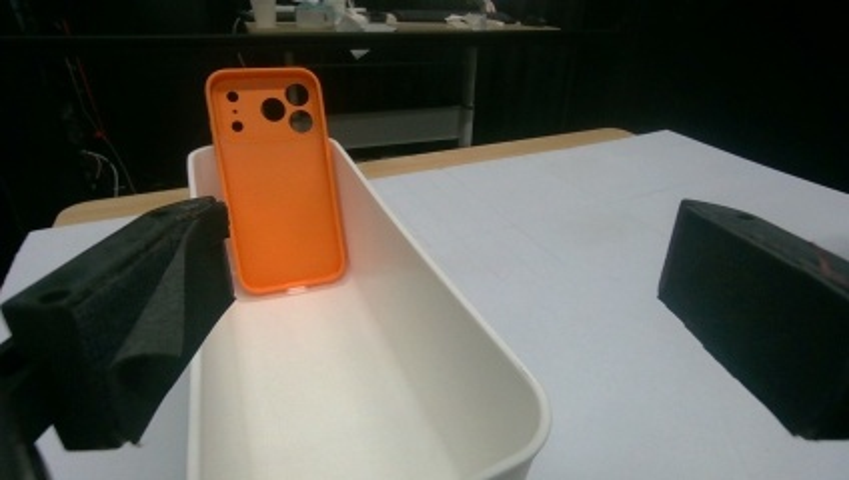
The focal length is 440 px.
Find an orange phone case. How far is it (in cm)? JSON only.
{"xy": [277, 183], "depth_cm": 31.1}
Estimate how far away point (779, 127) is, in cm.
109.7
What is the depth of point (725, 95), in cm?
125.0
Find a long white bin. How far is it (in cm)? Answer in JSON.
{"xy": [441, 331], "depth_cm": 19.2}
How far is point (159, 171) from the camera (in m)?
1.670
